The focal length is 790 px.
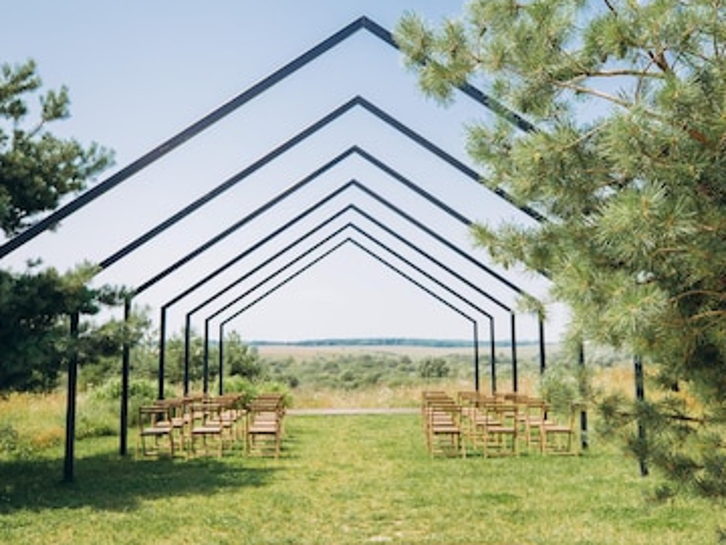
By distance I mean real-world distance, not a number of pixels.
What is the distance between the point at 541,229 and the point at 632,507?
19.1 feet

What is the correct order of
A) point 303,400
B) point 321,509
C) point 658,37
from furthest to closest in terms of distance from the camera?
point 303,400 > point 321,509 > point 658,37

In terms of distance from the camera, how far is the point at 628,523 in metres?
7.83

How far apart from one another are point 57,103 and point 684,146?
1089cm

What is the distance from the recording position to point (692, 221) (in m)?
2.85

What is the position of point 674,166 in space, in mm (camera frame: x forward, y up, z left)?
(2995, 408, -1198)

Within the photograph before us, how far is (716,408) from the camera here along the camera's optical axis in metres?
3.71

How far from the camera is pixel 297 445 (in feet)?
54.1

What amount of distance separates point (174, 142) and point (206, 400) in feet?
35.5

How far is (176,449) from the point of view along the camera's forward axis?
15.9 meters

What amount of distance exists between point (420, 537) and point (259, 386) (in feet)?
74.9

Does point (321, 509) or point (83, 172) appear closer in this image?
point (321, 509)

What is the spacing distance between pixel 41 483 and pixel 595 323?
33.4 feet

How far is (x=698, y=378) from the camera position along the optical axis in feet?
12.2

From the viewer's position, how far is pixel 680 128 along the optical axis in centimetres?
308

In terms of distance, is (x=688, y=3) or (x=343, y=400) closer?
(x=688, y=3)

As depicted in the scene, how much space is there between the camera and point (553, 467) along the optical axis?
1244 centimetres

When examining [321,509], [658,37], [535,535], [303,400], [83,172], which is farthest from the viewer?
[303,400]

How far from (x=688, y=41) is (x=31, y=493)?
10071mm

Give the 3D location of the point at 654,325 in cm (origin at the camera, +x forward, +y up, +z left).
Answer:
(340, -23, -126)

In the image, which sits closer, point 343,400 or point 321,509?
point 321,509

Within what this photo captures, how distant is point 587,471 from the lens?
11.8m

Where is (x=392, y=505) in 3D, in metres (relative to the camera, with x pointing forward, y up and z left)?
(9.47, -2.74, -0.35)
